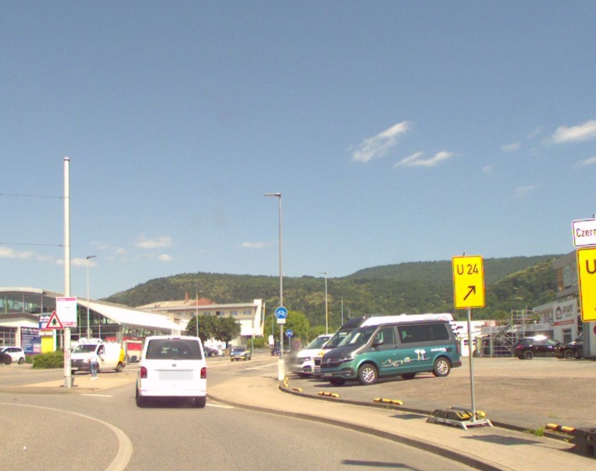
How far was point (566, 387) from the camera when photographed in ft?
45.3

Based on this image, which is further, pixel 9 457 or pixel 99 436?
pixel 99 436

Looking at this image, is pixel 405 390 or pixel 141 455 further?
pixel 405 390

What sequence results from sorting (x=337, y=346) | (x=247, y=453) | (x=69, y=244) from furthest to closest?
(x=69, y=244) → (x=337, y=346) → (x=247, y=453)

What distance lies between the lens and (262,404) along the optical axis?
14471 millimetres

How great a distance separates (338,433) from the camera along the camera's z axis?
33.4 feet

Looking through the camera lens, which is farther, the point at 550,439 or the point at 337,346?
the point at 337,346

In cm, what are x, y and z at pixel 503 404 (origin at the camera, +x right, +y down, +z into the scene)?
(406, 345, 1203)

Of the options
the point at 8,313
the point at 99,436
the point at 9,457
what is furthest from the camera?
the point at 8,313

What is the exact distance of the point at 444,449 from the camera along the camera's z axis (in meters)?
8.24

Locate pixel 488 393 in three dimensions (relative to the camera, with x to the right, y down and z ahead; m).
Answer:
(4.31, 3.68, 13.77)

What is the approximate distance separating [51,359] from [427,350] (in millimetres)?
28420

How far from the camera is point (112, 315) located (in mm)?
69712

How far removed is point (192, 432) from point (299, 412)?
3.76 metres

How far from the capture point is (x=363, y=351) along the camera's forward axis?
18.2 metres

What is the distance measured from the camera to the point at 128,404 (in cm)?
1484

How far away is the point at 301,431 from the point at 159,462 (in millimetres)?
4091

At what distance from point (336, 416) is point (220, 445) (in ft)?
13.3

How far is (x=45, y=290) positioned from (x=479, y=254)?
234ft

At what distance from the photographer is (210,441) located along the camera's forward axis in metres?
8.74

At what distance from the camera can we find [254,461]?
7.17m

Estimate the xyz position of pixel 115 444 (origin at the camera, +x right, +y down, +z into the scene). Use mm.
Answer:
(-2716, 3047, 7637)

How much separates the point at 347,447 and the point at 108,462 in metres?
3.83
